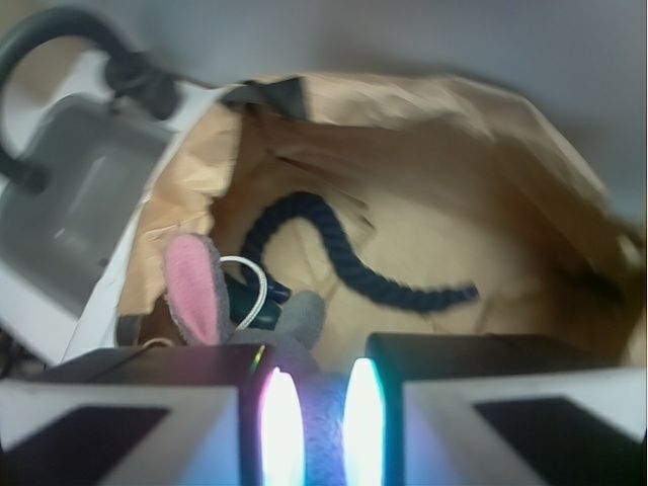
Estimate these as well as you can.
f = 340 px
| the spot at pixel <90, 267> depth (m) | 0.33 |
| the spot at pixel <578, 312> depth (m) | 0.20 |
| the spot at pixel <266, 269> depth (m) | 0.24 |
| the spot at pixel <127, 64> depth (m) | 0.25 |
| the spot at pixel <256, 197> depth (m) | 0.25 |
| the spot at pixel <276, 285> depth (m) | 0.24 |
